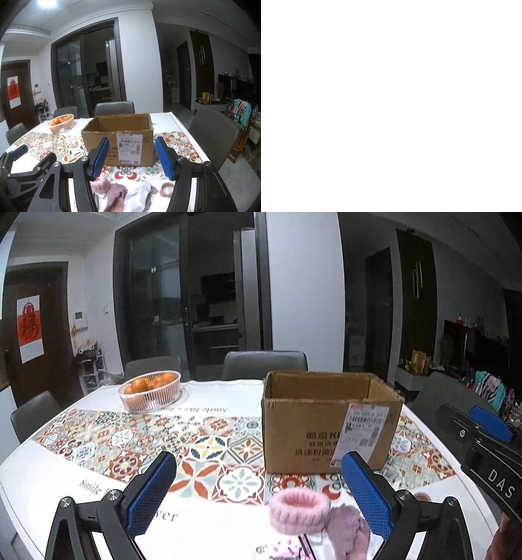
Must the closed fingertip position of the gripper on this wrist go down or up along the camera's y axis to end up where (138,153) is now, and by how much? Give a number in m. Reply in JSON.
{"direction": "down", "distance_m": 0.091}

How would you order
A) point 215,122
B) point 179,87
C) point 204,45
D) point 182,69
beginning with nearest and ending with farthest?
point 215,122
point 204,45
point 182,69
point 179,87

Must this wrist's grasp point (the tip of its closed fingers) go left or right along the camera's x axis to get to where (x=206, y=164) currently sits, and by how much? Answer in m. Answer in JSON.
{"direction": "right", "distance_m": 0.063}

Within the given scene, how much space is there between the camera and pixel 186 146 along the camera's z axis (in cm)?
37.5

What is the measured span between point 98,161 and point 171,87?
3.778 metres

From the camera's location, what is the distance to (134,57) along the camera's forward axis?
1364 millimetres

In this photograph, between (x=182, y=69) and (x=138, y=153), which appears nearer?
(x=138, y=153)

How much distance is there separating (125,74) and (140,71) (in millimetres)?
231

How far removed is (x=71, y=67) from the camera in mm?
1565

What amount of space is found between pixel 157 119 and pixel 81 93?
1.603 m

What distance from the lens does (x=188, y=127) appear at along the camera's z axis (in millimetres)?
1795

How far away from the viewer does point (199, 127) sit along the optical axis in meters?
0.480

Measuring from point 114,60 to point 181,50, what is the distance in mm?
2364

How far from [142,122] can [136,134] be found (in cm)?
14.3

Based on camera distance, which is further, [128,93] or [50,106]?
[50,106]

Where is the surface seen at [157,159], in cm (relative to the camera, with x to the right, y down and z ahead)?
(9.5, 17.8, 34.3)

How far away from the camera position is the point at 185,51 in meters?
2.222

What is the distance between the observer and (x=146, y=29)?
3.850 ft

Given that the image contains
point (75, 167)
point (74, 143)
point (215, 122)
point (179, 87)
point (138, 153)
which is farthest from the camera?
point (179, 87)

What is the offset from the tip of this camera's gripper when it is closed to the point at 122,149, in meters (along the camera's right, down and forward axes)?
(-0.032, 0.077, 0.164)

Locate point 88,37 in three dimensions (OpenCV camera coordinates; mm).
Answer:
(-926, -1590, 1548)

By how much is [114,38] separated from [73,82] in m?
1.140

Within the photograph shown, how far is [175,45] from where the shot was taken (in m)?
2.774

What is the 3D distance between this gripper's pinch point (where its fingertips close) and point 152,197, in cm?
21.5

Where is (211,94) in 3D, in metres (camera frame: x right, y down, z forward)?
(2.088, -0.462, 1.999)

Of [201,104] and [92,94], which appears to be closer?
[201,104]

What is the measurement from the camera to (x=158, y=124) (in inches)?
24.10
